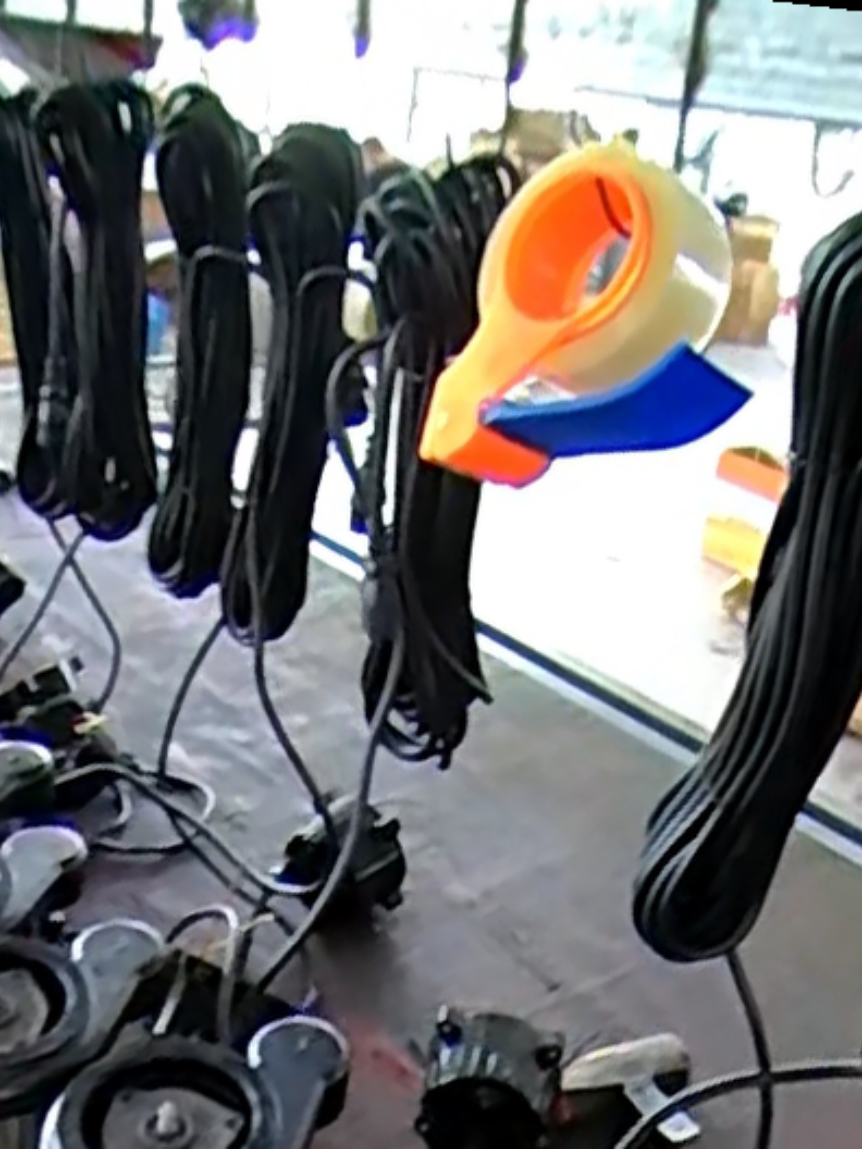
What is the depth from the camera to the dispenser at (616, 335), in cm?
64.5
